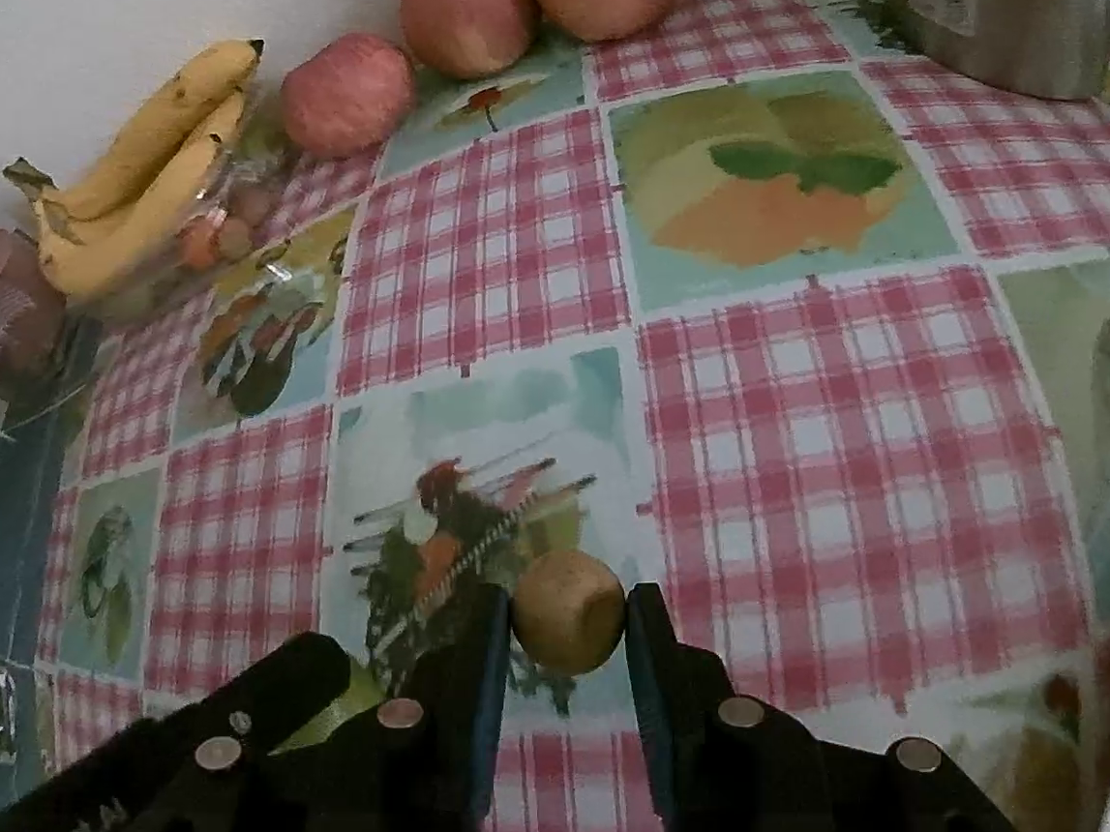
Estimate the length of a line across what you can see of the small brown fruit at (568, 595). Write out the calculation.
True size ~ 2.6 cm
Edges: (568, 549), (568, 677)
Size in pixels = 677 - 549 = 128 px
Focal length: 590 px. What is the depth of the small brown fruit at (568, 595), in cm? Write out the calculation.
Depth = focal length * true size / size in pixels = 590 * 2.6 / 128 = 12.0 cm
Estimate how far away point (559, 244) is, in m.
0.212
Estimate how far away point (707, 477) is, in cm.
16.4
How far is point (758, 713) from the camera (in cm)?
7.2
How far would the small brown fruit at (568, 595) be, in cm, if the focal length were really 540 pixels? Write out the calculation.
Depth = focal length * true size / size in pixels = 540 * 2.6 / 128 = 11.0 cm
